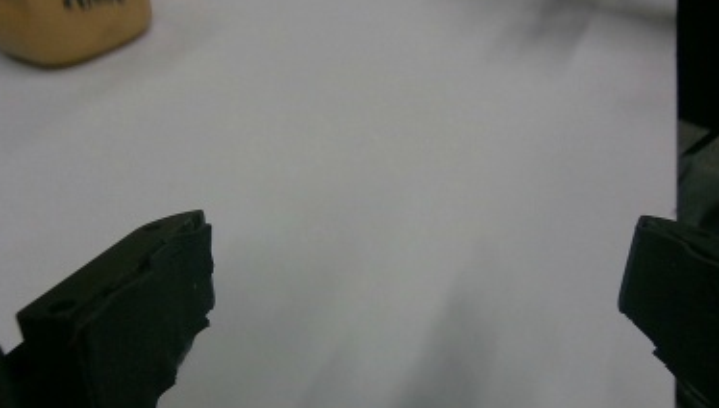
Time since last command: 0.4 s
how far pixel column 129, row 308 from the point at column 66, row 18
[cm] Answer in a sentence.
=> Going straight from pixel column 129, row 308 to the point at column 66, row 18 covers 21.1 cm.
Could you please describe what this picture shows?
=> The picture shows two dark gripper fingers over a plain whitish surface, with part of a tan or orange-brown object with dark markings at the top left and a dark area along the right edge.
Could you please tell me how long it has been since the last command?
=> It has been 0.4 s since the last command.
Can you estimate how far pixel column 258, row 16 is from pixel column 487, row 16, in cm? Answer in a sentence.
=> Pixel column 487, row 16 and pixel column 258, row 16 sit about 17.9 cm from each other.
What depth would a depth sensor at the camera report for pixel column 487, row 16, in cm? Answer in a sentence.
=> Pixel column 487, row 16 sits 33.4 cm from the camera.
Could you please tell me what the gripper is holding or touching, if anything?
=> The gripper does not appear to be holding anything.
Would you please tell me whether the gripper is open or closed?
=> The gripper is open.
For this image, determine the depth of the point at column 66, row 18. [cm] Answer in a sentence.
=> The point at column 66, row 18 is at a depth of 21.1 cm.
